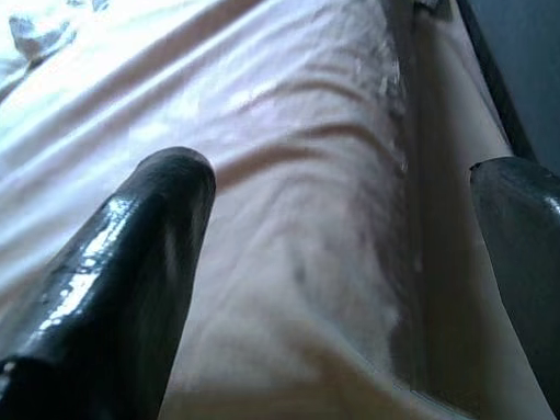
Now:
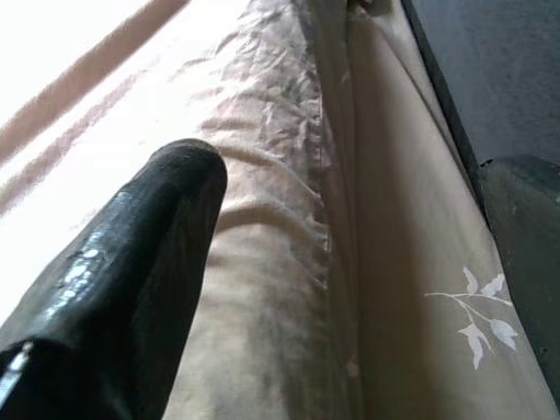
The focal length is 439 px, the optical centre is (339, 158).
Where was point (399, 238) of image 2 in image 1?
[451, 196]
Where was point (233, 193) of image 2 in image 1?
[331, 112]
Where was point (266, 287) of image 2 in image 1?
[358, 178]
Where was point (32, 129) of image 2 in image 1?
[159, 62]
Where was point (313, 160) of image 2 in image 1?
[391, 106]
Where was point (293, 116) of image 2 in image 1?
[376, 70]
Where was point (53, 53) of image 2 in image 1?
[172, 11]
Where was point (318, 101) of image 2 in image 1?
[394, 65]
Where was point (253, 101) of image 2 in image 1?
[344, 54]
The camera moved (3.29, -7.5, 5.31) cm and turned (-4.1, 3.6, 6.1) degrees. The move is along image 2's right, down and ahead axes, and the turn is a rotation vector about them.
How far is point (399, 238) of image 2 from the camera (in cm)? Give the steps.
In image 1: (451, 196)
Lens distortion: small
Corrected for the turn = (451, 196) rotated by (4.1, -3.6, -6.1) degrees = (424, 154)
Shift in y = 154 - 238 = -84 px
Pixels from centre = 154 - 158 = -4 px
Depth = (focal length * move down - pixels from centre * move ahead) / shift = (439 * (-7.5) - (-4) * 5.31) / (-84) = (-3292.5 - (-21.24)) / (-84) = -3271.26 / (-84) = 38.9 cm
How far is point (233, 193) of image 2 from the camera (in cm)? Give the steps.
In image 1: (331, 112)
Lens distortion: small
Corrected for the turn = (331, 112) rotated by (4.1, -3.6, -6.1) degrees = (297, 82)
Shift in y = 82 - 193 = -111 px
Pixels from centre = 82 - 158 = -76 px
Depth = (focal length * move down - pixels from centre * move ahead) / shift = (439 * (-7.5) - (-76) * 5.31) / (-111) = (-3292.5 - (-403.56)) / (-111) = -2888.94 / (-111) = 26.0 cm
